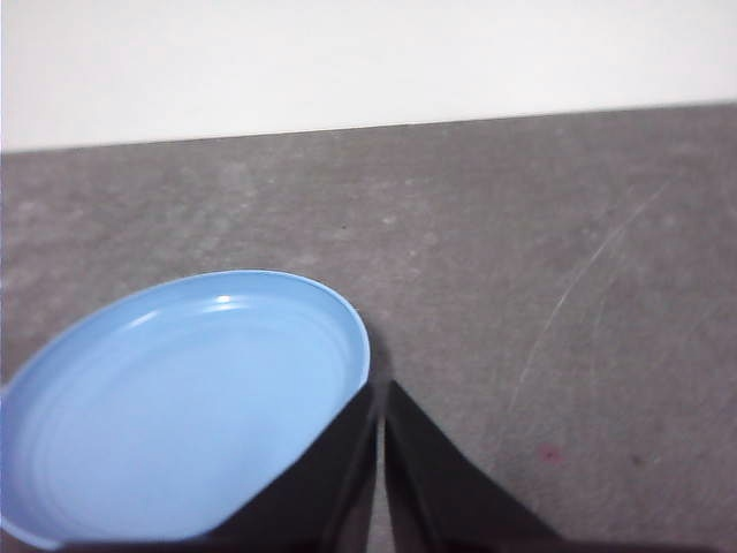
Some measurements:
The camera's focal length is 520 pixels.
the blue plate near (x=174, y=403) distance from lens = 29.5 cm
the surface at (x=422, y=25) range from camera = 64.0 cm
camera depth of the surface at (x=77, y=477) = 25.9 cm
